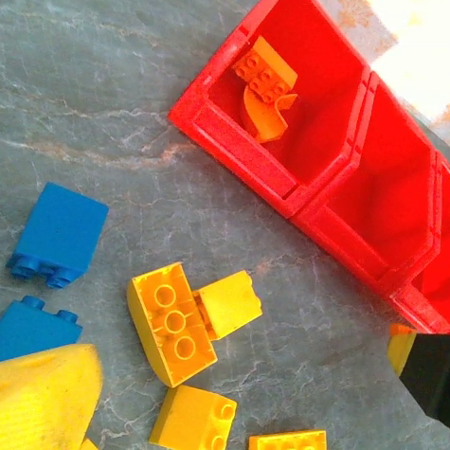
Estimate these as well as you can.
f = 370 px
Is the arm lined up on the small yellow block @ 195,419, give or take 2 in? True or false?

False.

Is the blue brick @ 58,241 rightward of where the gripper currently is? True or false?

False.

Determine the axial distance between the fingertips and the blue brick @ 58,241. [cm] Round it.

9 cm.

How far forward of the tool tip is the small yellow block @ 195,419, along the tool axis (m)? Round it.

0.07 m.

